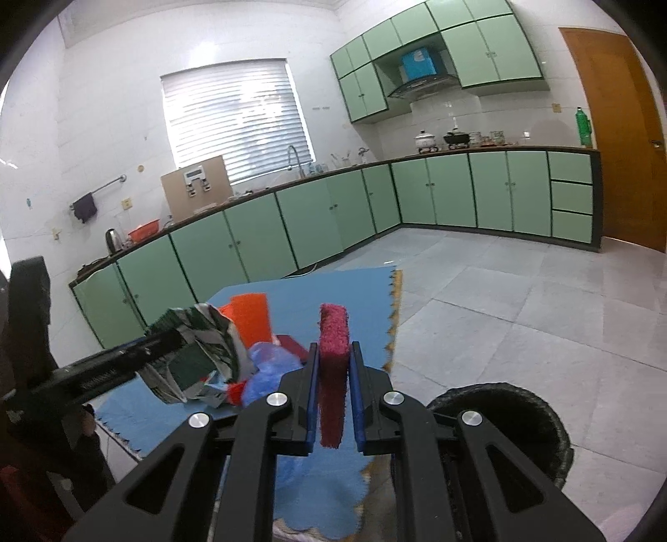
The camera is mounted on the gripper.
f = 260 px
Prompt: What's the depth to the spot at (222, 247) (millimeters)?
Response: 1684 mm

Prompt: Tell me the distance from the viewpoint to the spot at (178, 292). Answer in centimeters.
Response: 152 cm

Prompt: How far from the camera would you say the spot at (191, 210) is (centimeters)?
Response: 166 cm

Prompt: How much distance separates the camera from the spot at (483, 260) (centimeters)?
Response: 154 cm

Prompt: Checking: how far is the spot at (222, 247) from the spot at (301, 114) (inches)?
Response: 68 in

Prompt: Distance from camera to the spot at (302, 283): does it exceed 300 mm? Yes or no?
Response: Yes

